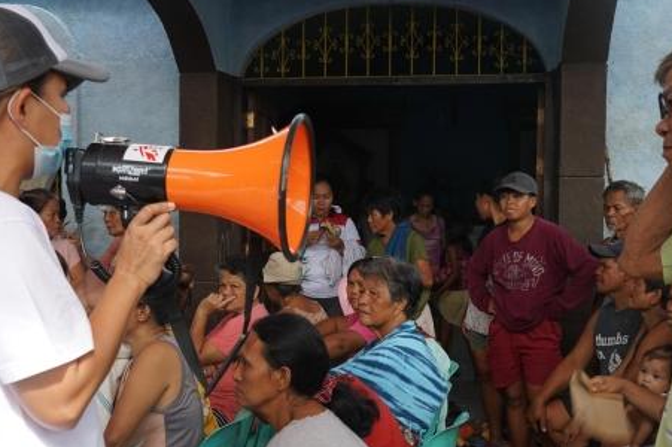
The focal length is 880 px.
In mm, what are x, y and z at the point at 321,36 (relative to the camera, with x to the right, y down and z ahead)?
(-118, -1471, 6975)

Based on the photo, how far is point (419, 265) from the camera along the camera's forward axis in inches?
233

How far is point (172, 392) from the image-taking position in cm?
274

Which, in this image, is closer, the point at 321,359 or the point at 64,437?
the point at 64,437

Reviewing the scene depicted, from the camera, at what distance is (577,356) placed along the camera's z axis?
13.3 feet

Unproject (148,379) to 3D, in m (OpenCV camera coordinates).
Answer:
(-0.57, 0.48, 2.66)

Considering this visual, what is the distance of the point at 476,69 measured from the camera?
25.4 ft

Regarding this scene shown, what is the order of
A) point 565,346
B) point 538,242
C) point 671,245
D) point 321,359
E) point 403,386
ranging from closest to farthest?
point 671,245, point 321,359, point 403,386, point 538,242, point 565,346

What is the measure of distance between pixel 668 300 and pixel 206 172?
7.37ft

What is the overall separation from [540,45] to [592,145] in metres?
0.93

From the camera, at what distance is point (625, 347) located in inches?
151

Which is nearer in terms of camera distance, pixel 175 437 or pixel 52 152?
pixel 52 152

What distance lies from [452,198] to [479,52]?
14.4 ft

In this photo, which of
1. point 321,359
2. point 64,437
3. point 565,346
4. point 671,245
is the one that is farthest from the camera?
point 565,346

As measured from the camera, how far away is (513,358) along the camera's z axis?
4.88m

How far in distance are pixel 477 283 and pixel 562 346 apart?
1210 millimetres

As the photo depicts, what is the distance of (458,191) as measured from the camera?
11.2 m

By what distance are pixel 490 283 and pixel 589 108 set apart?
5.75ft

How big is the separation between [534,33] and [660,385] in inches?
156

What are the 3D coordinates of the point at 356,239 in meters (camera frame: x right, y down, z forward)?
(0.15, 0.11, 6.35)

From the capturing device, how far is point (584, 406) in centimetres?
300

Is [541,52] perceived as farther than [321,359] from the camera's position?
Yes

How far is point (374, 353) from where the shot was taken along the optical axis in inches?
129
